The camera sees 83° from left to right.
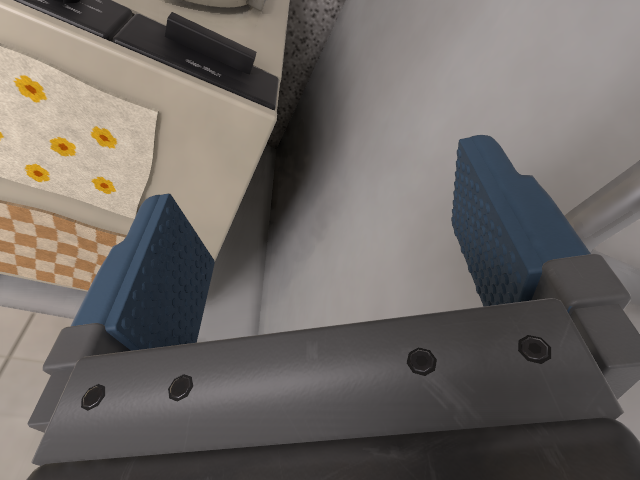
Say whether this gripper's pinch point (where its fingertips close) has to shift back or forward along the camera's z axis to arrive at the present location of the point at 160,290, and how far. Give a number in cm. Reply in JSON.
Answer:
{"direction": "back", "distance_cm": 2.2}

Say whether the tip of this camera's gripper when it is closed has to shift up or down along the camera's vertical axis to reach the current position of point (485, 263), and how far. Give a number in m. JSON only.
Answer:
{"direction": "down", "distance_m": 0.018}

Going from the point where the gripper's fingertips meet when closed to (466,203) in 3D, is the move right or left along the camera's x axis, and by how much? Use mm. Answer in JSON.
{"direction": "right", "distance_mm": 45}

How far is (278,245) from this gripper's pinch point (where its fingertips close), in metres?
0.91

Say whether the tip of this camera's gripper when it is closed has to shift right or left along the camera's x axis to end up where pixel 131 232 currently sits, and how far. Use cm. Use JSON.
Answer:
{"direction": "left", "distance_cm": 5.8}

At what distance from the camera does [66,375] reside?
0.268 ft

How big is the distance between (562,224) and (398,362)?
51mm

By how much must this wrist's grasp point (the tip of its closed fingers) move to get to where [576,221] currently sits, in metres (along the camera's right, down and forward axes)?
(0.106, 0.004, 0.019)

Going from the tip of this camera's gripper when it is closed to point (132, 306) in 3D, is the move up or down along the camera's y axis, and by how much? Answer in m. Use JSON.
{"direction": "down", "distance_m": 0.029}

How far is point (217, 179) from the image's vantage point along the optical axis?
57.2 cm

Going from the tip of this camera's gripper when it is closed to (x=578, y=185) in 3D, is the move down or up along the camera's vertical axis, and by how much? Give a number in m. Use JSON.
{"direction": "up", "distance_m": 0.029}

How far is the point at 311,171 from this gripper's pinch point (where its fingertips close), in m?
0.82

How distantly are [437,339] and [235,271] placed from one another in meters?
1.03

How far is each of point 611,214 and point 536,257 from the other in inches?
3.65

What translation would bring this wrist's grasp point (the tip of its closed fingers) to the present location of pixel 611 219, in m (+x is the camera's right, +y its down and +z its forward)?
(0.114, 0.003, 0.010)

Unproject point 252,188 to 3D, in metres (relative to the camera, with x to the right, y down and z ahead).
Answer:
(-0.244, -0.186, 1.311)

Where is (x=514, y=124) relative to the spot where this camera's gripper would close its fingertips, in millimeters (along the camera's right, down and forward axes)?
(185, -98, 212)

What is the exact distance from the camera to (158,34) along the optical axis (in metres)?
0.49

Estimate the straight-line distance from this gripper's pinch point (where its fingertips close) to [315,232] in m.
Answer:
0.65

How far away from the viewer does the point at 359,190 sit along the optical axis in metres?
0.63
